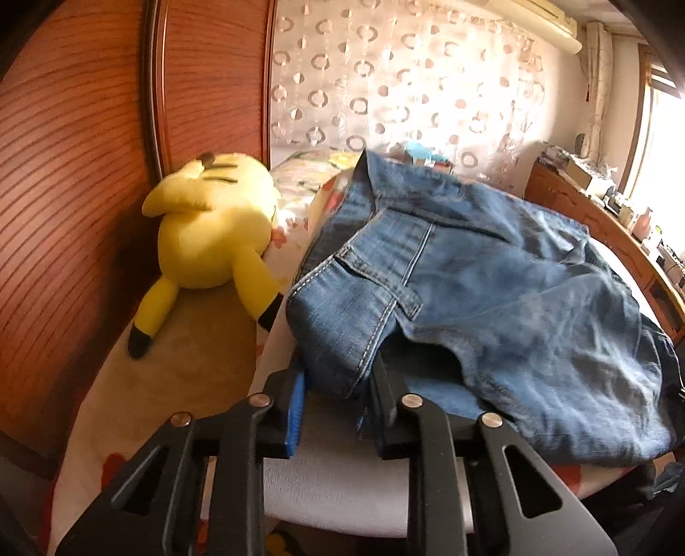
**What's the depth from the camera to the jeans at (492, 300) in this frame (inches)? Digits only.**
6.0

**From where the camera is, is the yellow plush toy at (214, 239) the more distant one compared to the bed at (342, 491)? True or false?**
True.

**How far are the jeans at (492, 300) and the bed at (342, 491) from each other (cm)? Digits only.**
14.4

